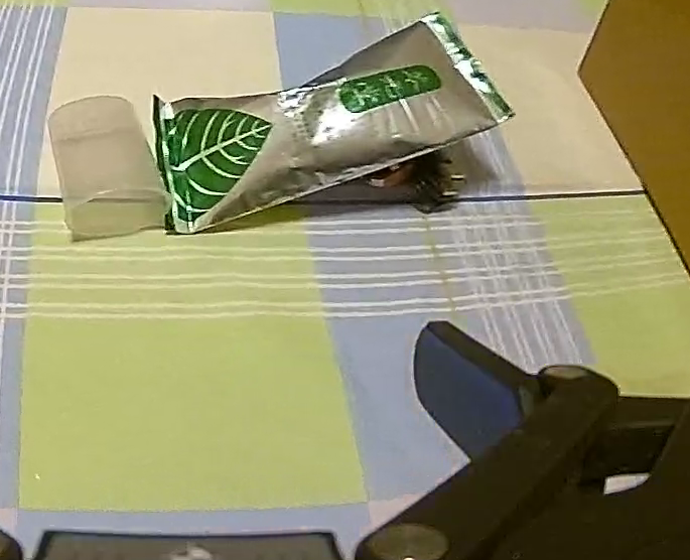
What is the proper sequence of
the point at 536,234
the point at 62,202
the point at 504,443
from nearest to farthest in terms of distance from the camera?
the point at 504,443 < the point at 62,202 < the point at 536,234

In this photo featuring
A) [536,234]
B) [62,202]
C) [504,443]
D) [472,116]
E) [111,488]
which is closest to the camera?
[504,443]

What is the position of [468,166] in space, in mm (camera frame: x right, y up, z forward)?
(78, 68, 463)

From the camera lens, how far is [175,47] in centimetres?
46.2

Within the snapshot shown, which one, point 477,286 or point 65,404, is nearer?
point 65,404

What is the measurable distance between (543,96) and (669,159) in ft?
0.359

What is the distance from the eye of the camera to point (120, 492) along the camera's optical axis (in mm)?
298

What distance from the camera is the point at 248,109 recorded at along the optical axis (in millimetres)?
383

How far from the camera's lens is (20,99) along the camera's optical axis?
405 millimetres

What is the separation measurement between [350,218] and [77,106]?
0.566 feet

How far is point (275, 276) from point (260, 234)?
0.092 ft

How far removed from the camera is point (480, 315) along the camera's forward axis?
39.8cm

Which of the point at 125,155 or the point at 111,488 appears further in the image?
the point at 125,155

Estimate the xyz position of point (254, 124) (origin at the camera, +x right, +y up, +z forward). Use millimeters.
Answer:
(-46, 80, 380)

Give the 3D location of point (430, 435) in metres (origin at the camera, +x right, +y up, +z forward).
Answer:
(0.042, -0.074, 0.350)

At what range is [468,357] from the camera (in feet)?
0.417

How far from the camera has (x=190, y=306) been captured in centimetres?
35.8

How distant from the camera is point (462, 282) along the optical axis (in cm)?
40.8

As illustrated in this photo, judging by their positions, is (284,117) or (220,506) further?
(284,117)

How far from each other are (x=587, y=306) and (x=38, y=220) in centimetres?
30.6

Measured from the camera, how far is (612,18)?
0.495m

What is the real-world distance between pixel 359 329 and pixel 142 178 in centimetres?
14.2
